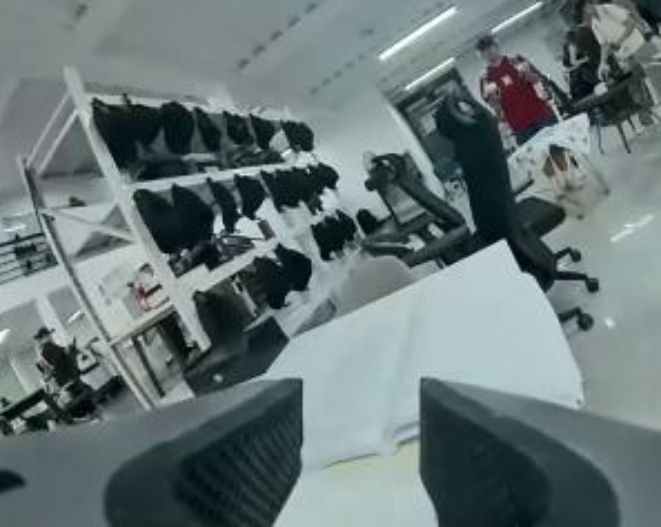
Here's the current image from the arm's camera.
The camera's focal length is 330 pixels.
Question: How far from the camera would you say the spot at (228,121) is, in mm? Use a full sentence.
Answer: The distance from the camera to the spot at (228,121) is 1763 mm.

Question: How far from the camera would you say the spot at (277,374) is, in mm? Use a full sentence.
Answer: The distance from the camera to the spot at (277,374) is 665 mm.

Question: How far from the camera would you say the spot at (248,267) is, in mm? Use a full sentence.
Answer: The distance from the camera to the spot at (248,267) is 1500 mm.

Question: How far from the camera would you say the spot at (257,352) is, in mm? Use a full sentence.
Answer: The distance from the camera to the spot at (257,352) is 720 mm.

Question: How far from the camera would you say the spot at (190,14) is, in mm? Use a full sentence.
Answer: The distance from the camera to the spot at (190,14) is 2064 mm.

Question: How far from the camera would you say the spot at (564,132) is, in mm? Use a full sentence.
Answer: The distance from the camera to the spot at (564,132) is 1857 mm.

